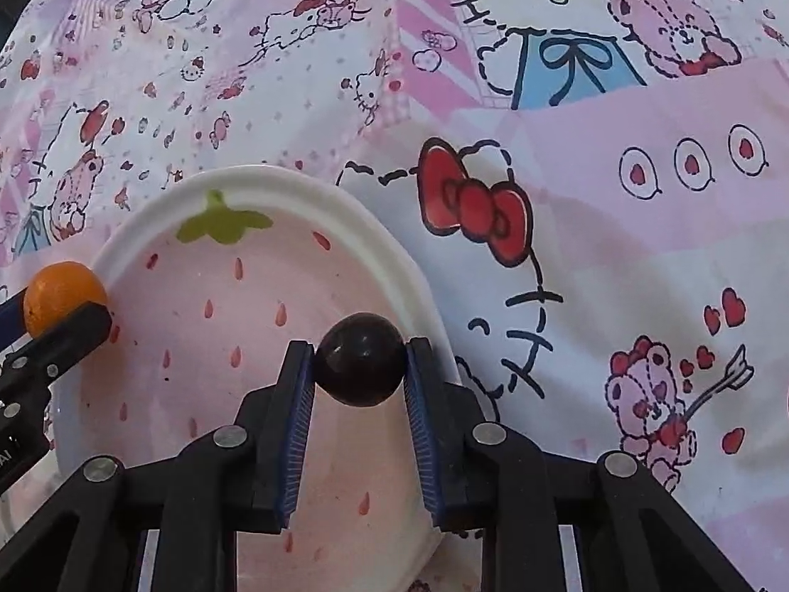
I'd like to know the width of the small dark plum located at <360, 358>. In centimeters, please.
about 2.4cm
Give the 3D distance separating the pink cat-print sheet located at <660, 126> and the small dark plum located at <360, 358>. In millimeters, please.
about 121mm
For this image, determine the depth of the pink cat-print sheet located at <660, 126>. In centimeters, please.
about 11.6cm
